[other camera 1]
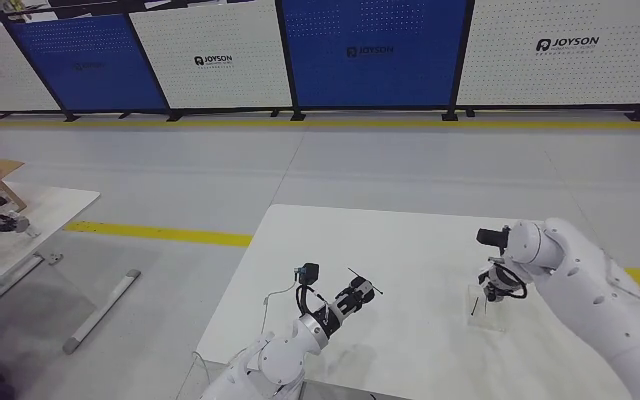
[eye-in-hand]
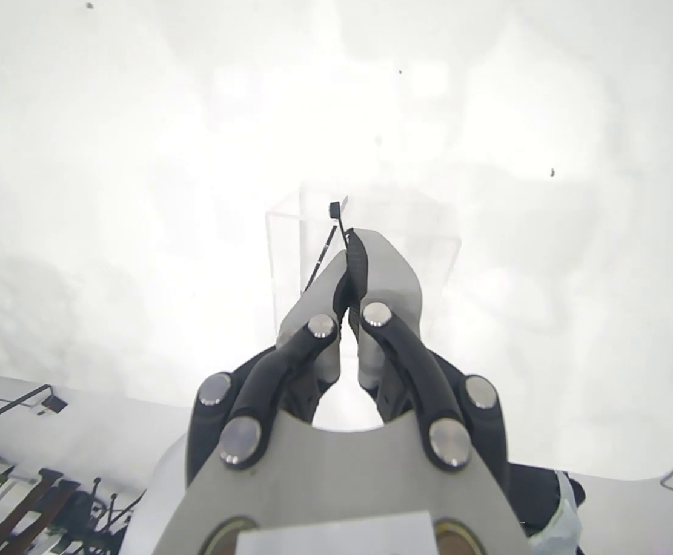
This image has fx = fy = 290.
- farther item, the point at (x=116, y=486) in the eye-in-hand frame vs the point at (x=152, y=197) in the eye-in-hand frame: the point at (x=116, y=486) in the eye-in-hand frame
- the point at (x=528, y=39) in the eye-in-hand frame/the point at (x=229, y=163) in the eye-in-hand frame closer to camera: the point at (x=528, y=39) in the eye-in-hand frame
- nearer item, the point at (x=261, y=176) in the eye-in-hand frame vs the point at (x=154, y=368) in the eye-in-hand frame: the point at (x=261, y=176) in the eye-in-hand frame
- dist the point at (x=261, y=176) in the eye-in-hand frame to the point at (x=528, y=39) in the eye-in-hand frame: 14.4 centimetres
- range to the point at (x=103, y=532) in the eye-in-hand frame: 308.9 centimetres
